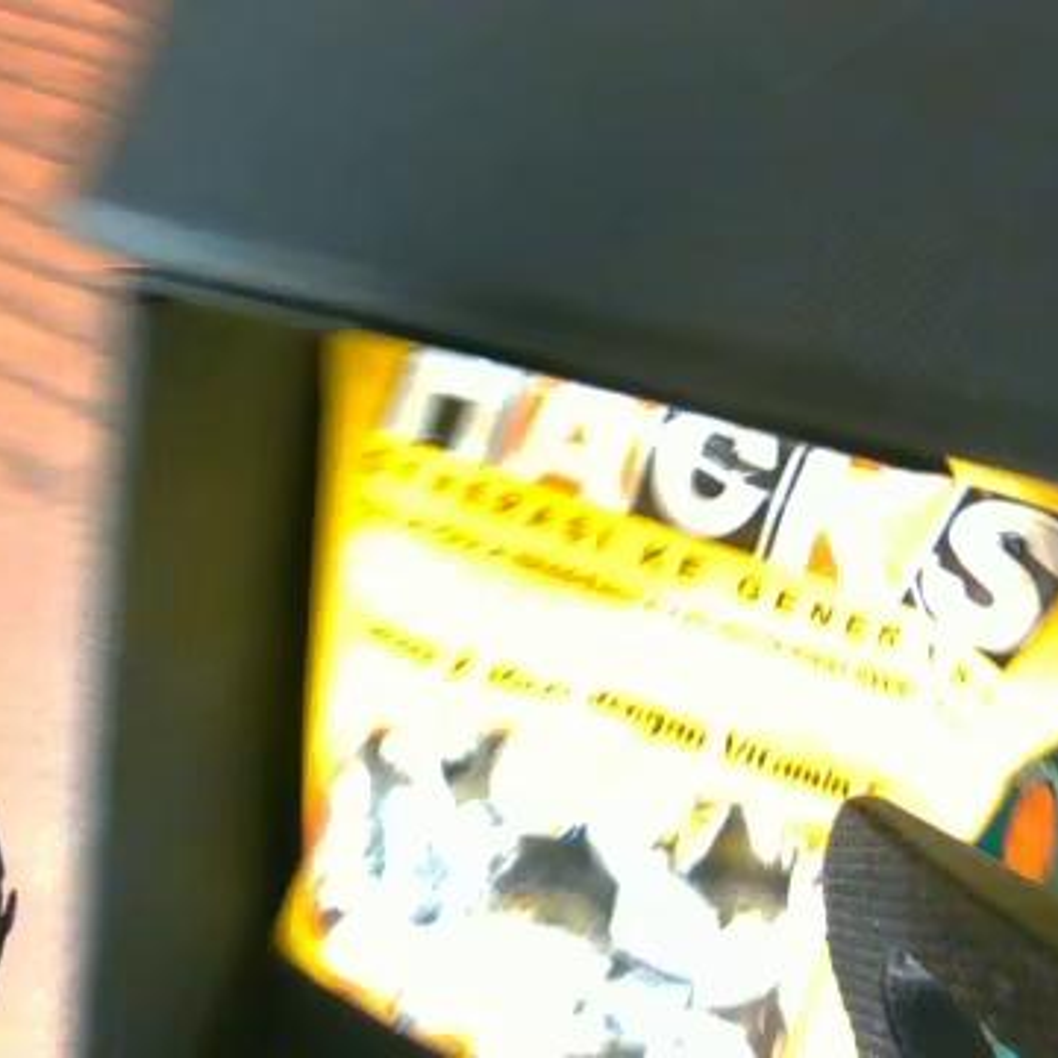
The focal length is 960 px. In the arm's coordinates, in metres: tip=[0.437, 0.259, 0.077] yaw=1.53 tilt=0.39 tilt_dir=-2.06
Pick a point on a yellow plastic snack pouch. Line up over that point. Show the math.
Yellow plastic snack pouch: at (686, 627)
Where the gripper would land: (520, 672)
Gap right in the picture ~ 0.023 m
Gap up in the picture ~ 0.010 m
Picture right, in the arm's axes = (cos(yaw), sin(yaw)) = (cos(1.53), sin(1.53)) = (0.041, 0.999)
Picture up, in the arm's axes = (-sin(yaw), cos(yaw)) = (-0.999, 0.041)
Move = gap right * picture right + gap up * picture up = 0.023 * (0.041, 0.999) + 0.010 * (-0.999, 0.041) = (-0.009, 0.023) m
New position = tip + move = (0.437, 0.259) + (-0.009, 0.023) = (0.428, 0.282) m
Length of the move = sqrt((-0.009)**2 + 0.023**2) = 0.025 m
Lined up already (within 0.02 m)? 0.025 >= 0.02, so no
